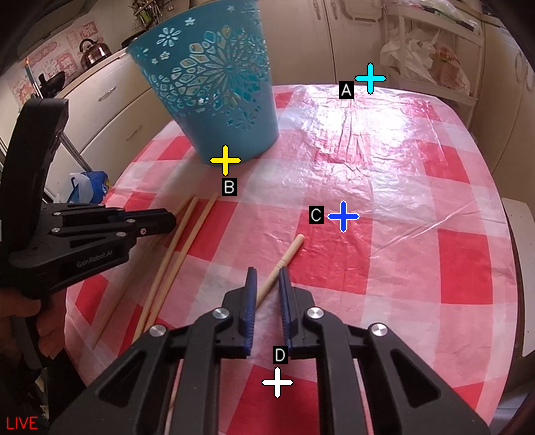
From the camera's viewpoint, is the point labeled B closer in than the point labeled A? Yep
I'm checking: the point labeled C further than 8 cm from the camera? Yep
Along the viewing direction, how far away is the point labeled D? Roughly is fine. 9 cm
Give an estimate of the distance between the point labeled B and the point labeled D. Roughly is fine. 20 cm
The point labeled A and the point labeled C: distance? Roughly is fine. 96 cm
